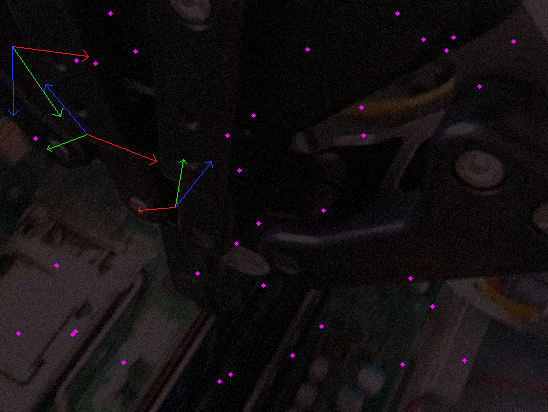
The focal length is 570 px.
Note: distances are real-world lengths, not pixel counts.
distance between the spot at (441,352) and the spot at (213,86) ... 6.1 inches.
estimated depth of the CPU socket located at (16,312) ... 7.3 inches.
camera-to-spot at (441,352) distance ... 7.8 inches.
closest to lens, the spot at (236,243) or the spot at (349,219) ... The spot at (349,219).
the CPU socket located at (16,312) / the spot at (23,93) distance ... 4.1 inches.
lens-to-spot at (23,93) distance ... 4.2 inches.
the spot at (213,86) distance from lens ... 3.0 inches.
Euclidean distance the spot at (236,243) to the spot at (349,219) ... 1.3 inches.
